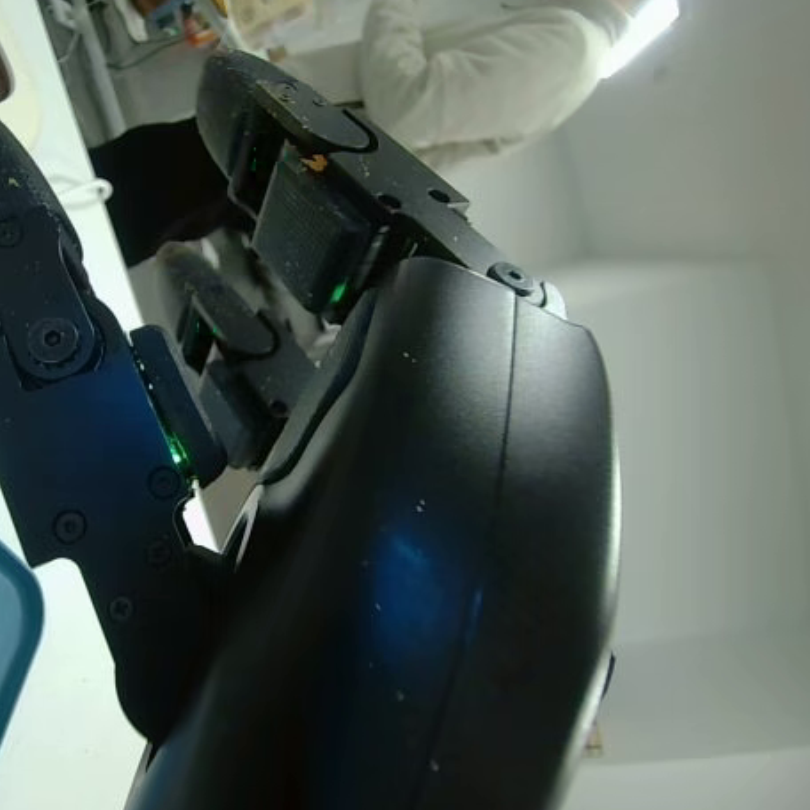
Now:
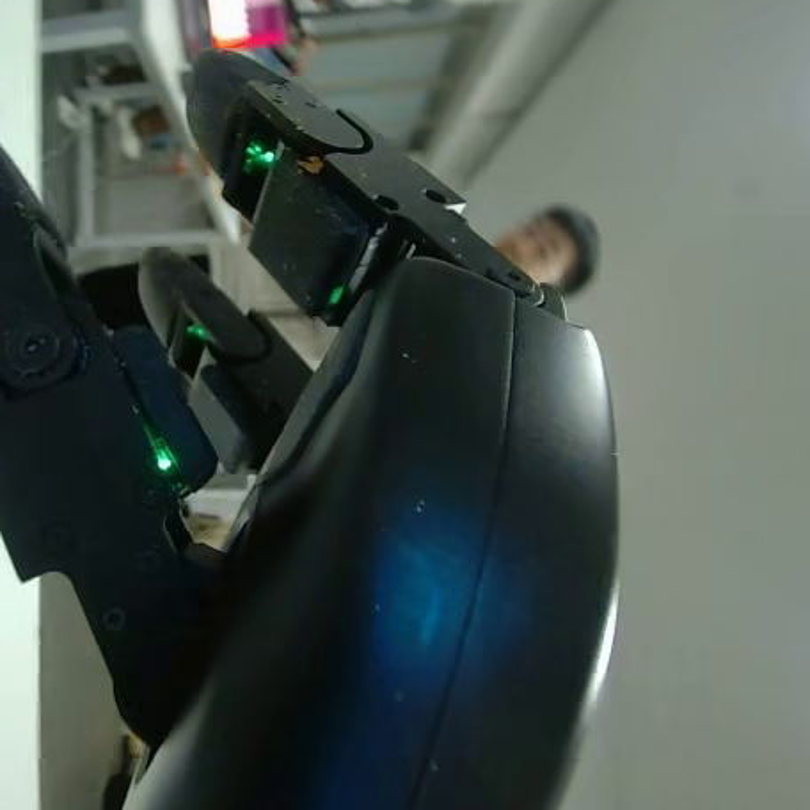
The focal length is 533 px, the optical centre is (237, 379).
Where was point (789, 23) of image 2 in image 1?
out of view
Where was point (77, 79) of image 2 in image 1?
out of view
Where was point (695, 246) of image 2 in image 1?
out of view
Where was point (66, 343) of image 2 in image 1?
on the gripper
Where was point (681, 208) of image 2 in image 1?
out of view
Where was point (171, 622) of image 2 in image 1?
on the gripper
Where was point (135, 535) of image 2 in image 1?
on the gripper
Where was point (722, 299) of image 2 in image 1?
out of view
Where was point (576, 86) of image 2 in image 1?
out of view
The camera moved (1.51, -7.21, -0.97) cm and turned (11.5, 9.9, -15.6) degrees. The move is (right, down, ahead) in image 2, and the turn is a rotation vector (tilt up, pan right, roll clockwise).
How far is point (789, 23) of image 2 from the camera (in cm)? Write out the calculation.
In image 1: out of view, so can't triangulate
Estimated depth ≈ 190.2 cm
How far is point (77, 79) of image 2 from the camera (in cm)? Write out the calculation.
In image 1: out of view, so can't triangulate
Estimated depth ≈ 223.9 cm
